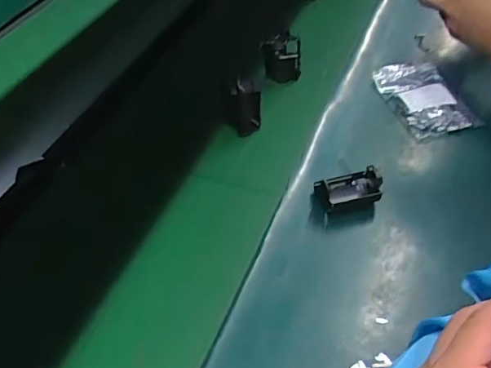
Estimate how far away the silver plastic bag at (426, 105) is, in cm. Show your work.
Edges: (372, 73), (480, 124)
Physical size ≈ 16.8 cm
Size in pixels = √((480 - 372)² + (124 - 73)²) = 119 px
Focal length ≈ 500 px
Depth = focal length · physical size / size in pixels = 500 · 16.8 / 119 = 70.6 cm
